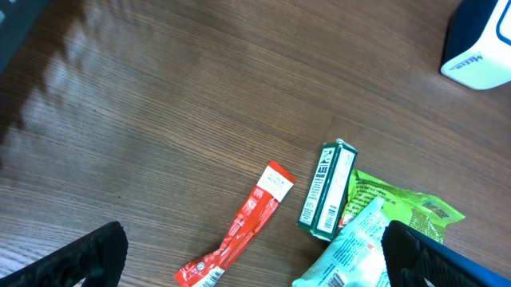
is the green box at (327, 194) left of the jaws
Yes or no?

no

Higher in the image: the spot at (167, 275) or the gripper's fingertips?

the gripper's fingertips

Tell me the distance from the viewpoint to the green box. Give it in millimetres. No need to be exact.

approx. 252 mm

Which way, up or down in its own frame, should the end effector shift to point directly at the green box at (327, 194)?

down

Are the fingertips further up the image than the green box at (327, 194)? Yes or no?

no

